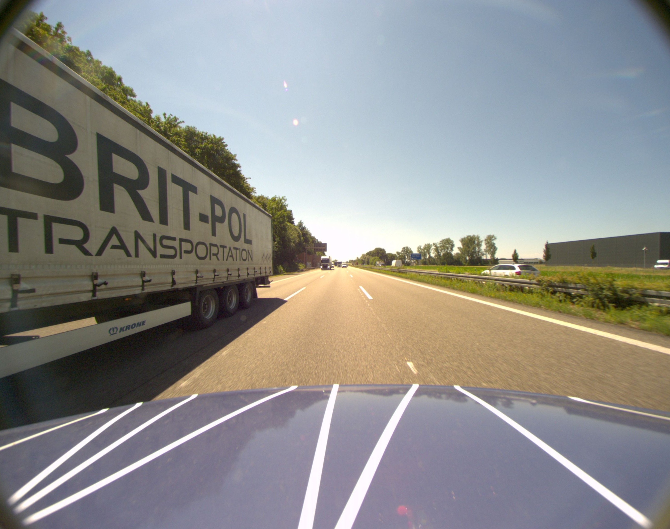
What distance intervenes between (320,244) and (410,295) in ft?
218

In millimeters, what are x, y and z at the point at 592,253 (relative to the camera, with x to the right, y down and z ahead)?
(68115, -3777, 62565)

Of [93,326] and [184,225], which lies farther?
[184,225]

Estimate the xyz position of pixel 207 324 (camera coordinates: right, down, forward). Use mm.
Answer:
(-3202, 1415, 5868)

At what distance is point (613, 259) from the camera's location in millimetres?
69694

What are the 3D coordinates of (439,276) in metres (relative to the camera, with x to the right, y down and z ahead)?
(8.09, 0.73, 18.38)

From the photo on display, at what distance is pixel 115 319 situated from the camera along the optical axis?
3925mm

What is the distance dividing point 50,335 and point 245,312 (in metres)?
5.36

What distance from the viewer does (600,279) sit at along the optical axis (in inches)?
274

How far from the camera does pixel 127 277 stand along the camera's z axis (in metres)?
3.61

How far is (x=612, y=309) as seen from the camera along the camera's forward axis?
6817mm

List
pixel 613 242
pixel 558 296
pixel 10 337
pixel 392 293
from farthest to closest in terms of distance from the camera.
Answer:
1. pixel 613 242
2. pixel 392 293
3. pixel 558 296
4. pixel 10 337

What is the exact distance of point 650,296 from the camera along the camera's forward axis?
587 cm

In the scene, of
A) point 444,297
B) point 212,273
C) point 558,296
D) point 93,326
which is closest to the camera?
point 93,326

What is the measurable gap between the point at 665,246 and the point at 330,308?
98.8 m

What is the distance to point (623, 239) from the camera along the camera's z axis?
67533 mm

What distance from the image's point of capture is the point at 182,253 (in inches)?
190

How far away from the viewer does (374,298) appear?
435 inches

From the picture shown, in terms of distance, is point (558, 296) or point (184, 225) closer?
point (184, 225)

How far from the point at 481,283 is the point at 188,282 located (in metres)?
13.5

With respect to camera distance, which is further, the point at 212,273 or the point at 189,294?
the point at 212,273

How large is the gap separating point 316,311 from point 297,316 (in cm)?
98

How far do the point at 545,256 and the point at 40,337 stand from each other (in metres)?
103
